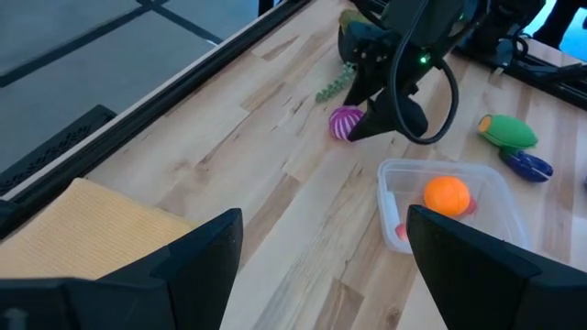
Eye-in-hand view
If the goal is to get the toy orange at (447, 197) nearer the photo's vertical midline, should I tap its left or right side?
Right.
For someone standing across from the camera and looking straight back at it, is the toy orange at (447, 197) to the right or left of the ball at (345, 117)?
Left.
